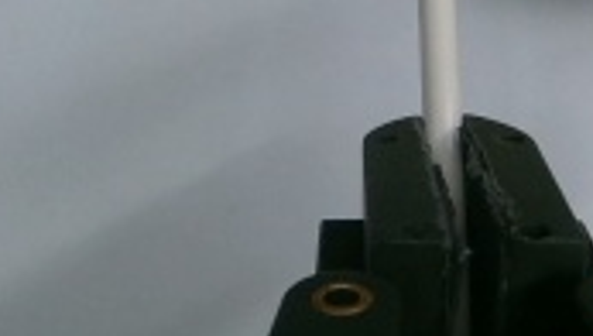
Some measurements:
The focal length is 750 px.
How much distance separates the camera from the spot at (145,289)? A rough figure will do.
18 centimetres
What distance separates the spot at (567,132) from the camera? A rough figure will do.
20 centimetres
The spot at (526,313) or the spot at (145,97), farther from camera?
The spot at (145,97)
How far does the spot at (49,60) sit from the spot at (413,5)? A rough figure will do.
10 centimetres
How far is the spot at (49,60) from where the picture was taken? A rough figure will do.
20 centimetres
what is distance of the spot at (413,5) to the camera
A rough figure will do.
21 centimetres
